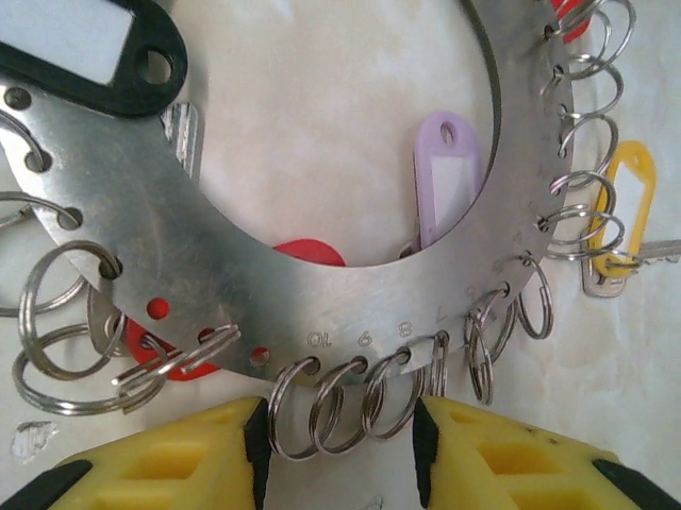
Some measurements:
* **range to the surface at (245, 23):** 93 millimeters
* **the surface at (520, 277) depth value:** 117 millimeters
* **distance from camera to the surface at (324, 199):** 101 millimeters
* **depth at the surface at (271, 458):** 96 millimeters
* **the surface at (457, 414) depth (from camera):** 80 millimeters
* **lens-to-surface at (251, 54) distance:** 94 millimeters
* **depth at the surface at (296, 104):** 98 millimeters
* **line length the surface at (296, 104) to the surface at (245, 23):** 21 millimeters
